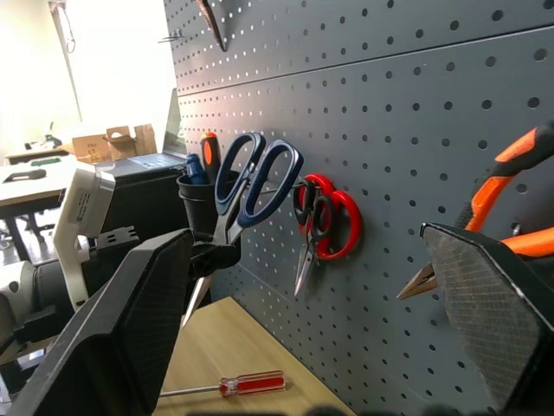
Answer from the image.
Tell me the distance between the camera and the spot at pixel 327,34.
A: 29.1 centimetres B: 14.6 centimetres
A
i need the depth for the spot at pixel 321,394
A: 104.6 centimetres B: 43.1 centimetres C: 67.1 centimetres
B
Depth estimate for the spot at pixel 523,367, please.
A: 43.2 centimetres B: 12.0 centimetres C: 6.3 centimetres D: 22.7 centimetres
C
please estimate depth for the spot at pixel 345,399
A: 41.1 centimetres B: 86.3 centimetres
A
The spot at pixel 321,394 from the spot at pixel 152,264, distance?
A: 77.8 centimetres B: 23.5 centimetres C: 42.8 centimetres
C
